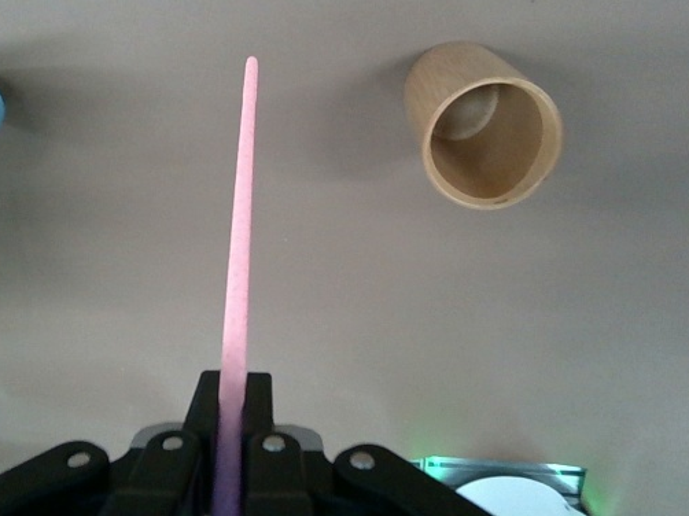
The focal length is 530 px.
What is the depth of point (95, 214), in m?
0.522
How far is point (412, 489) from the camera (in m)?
0.101
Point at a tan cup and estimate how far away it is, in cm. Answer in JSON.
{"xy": [487, 126], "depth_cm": 41.6}
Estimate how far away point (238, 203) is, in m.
0.202
